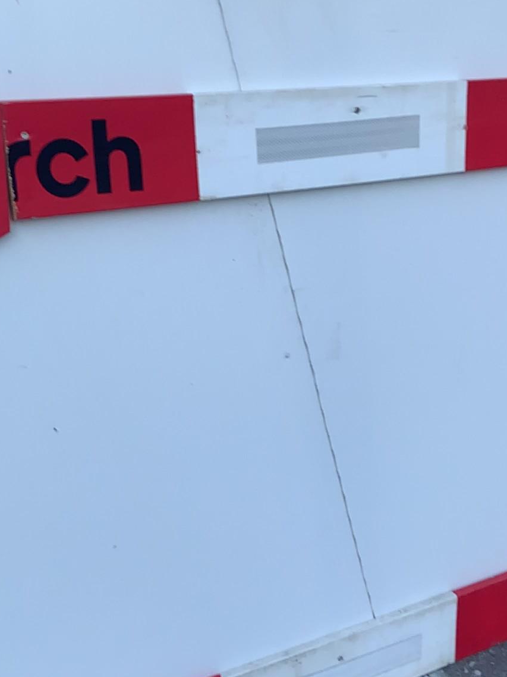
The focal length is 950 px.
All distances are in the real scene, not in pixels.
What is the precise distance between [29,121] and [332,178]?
0.47 metres

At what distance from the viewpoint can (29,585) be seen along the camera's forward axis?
1.40m

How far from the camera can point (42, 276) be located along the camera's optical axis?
1292 mm

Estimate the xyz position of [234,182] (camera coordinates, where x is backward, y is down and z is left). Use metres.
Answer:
(-1.37, -0.22, 0.03)

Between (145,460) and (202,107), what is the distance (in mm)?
524

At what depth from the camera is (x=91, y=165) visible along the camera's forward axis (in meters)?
1.26

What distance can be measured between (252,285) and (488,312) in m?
0.49

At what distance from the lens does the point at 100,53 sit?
126cm

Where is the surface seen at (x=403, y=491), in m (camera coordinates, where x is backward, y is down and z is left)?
(-1.69, 0.27, -0.27)

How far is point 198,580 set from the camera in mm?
1533

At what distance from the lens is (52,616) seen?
1.43 m

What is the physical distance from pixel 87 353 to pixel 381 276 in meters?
0.50

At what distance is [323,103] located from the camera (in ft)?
4.64

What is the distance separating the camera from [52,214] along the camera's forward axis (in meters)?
1.26

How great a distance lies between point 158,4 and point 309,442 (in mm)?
722

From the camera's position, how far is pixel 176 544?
1.50 m

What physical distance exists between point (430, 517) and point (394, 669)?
283mm

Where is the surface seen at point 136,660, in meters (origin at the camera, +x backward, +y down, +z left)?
(-1.52, 0.51, 0.18)
